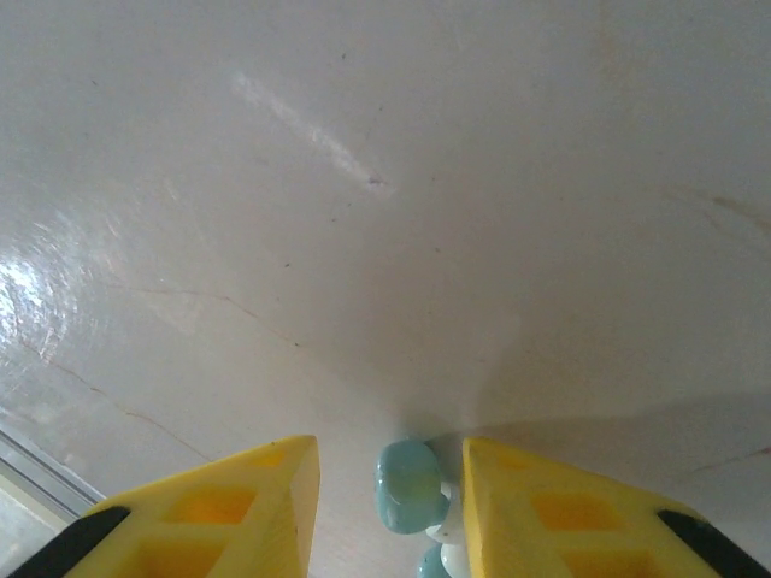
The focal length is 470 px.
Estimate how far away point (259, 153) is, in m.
0.081
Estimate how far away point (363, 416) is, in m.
0.106
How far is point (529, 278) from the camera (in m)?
0.075
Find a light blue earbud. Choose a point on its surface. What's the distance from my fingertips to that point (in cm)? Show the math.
Where the fingertips would meet: pixel (389, 458), depth ≈ 9.4 cm
Light blue earbud: pixel (406, 485), depth ≈ 9.0 cm
Ahead = object depth − fingertip depth = 9.0 − 9.4 = -0.4 cm
Right of the fingertips ≈ 0.3 cm
Down from the fingertips ≈ 0.4 cm
Total distance = √(ahead² + right² + down²) = √((-0.4)² + 0.3² + 0.4²) = 0.6 cm
